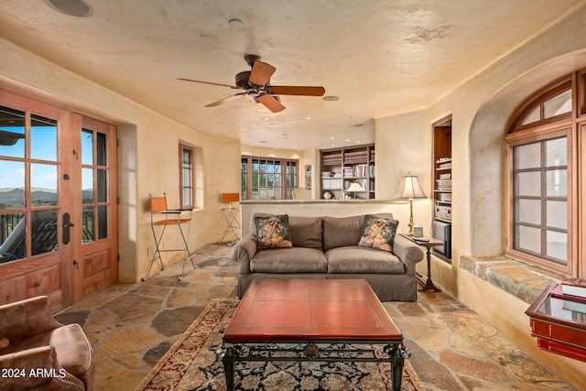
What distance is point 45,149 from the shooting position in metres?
3.00

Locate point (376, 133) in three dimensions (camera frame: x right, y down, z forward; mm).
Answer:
(1403, -1043, 4926)

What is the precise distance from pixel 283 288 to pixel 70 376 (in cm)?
154

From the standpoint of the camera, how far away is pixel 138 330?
2.64 meters

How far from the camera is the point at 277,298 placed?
7.67 ft

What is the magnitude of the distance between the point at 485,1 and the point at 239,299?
3.33m

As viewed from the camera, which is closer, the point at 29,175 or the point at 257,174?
the point at 29,175

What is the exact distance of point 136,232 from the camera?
402 centimetres

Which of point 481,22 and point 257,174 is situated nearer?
point 481,22

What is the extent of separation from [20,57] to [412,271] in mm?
4189

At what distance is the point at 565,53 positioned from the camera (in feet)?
6.56

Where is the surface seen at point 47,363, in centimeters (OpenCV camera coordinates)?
(-103, 71, 124)

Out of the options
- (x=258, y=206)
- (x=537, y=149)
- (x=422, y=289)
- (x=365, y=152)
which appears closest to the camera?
(x=537, y=149)

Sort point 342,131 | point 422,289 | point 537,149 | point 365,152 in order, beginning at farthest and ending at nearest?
1. point 365,152
2. point 342,131
3. point 422,289
4. point 537,149

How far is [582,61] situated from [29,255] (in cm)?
487

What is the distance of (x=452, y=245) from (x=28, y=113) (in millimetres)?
4691

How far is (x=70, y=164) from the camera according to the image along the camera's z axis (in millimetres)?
3275

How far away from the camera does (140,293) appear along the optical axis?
3.60 metres

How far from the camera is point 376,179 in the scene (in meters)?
4.96

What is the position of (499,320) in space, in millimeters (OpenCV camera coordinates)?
(1829, 1111, 2605)

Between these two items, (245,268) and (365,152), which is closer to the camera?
(245,268)

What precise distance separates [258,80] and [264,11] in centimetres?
54

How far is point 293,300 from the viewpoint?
7.48ft
